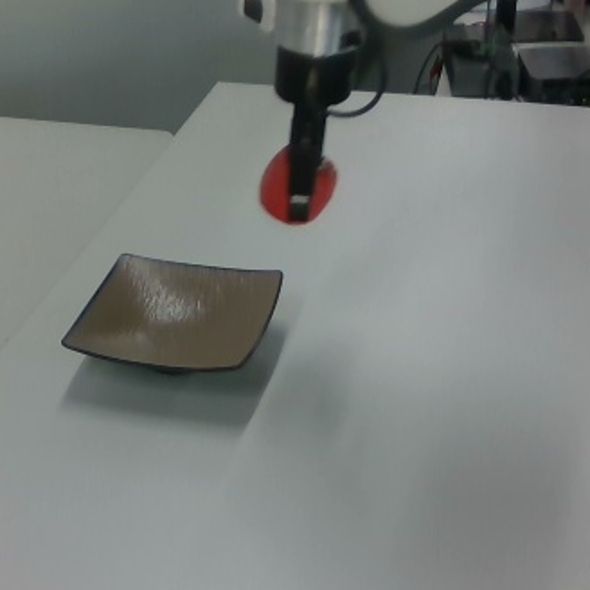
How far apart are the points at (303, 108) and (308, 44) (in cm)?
6.7
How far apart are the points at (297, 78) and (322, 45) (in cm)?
4.3
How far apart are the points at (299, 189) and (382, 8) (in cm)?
23.3
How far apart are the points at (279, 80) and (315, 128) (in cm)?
5.8
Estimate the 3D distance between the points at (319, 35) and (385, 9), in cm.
12.9
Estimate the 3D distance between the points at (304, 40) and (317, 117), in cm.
8.1
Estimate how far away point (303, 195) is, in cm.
109.4
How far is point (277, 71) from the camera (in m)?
1.051
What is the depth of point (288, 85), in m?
1.041
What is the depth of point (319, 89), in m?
1.032
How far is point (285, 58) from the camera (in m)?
1.030
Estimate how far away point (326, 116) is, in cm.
109.5
